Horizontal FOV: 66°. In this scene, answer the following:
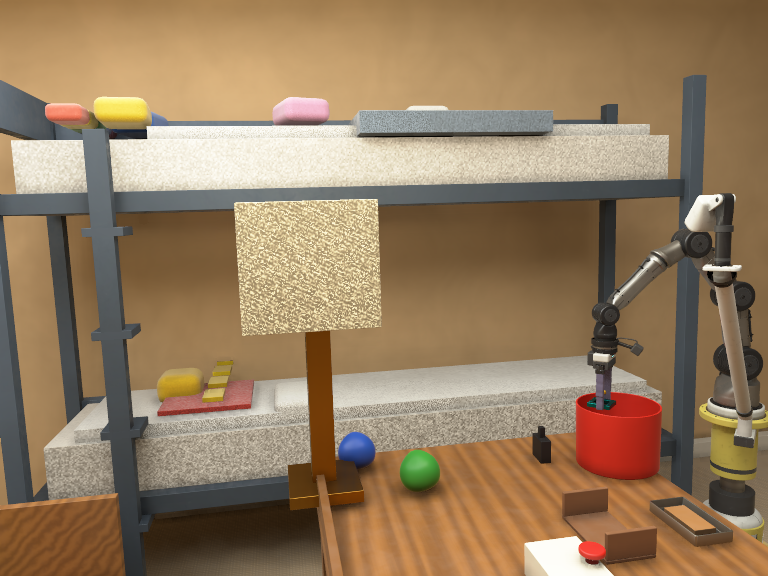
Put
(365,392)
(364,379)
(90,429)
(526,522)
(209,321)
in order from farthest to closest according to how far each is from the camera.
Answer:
(209,321) > (364,379) > (365,392) > (90,429) > (526,522)

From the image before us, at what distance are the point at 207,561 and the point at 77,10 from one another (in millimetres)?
2486

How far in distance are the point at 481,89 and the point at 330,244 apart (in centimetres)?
207.8

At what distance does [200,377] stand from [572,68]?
2397mm

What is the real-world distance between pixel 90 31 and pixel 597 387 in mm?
2606

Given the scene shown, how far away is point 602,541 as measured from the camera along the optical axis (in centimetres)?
125.8

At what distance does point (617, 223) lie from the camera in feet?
10.67

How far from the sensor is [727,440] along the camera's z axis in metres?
1.61

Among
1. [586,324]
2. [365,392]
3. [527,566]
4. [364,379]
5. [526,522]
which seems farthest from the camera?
[586,324]

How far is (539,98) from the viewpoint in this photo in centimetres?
309.2

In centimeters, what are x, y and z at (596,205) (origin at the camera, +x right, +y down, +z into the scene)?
(114.7, -44.5, 321.9)

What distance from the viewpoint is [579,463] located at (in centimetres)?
164.4

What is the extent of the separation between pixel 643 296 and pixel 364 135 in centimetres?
197.8

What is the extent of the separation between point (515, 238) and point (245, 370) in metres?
1.55

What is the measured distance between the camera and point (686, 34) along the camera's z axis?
3196 mm

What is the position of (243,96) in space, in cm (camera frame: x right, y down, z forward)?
(-66.7, -90.9, 283.2)

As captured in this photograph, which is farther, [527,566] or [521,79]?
[521,79]

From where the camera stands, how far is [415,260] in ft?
10.09

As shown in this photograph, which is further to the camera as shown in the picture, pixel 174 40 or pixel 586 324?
pixel 586 324

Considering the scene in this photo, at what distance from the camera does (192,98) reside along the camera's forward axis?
2.79 metres

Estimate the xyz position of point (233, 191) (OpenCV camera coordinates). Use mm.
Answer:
(-531, -341, 2106)

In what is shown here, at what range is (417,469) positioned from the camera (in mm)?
1488

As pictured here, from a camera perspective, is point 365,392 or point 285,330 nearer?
point 285,330
